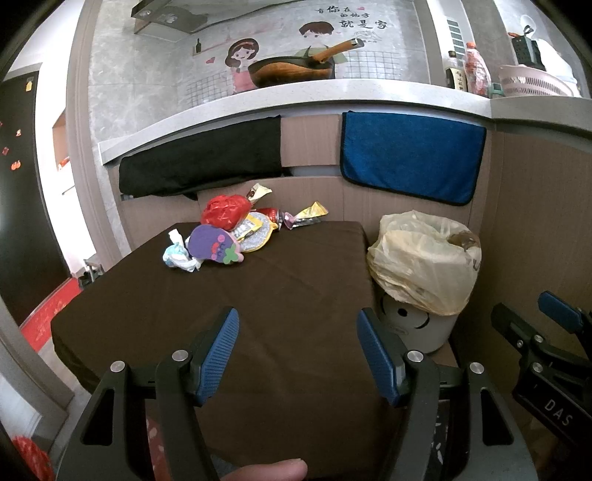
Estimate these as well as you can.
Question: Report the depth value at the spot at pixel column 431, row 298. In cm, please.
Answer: ~35.4 cm

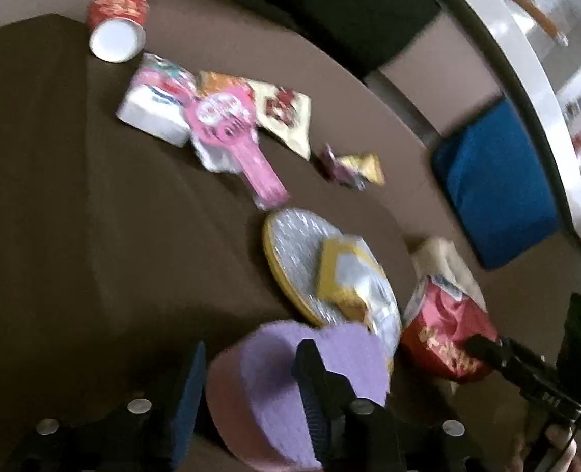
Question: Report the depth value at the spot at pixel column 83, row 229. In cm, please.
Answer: ~12.3 cm

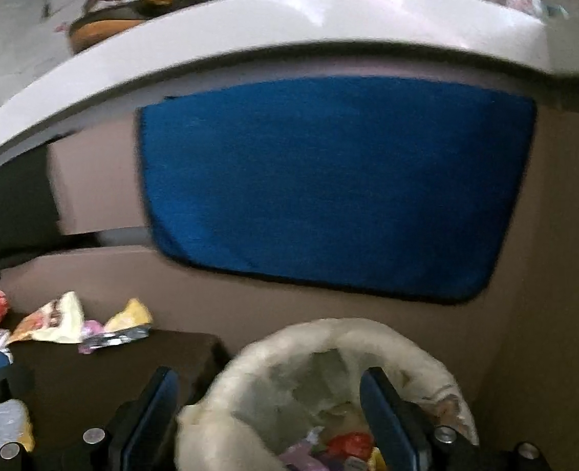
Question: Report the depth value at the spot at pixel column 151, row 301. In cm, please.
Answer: ~36.9 cm

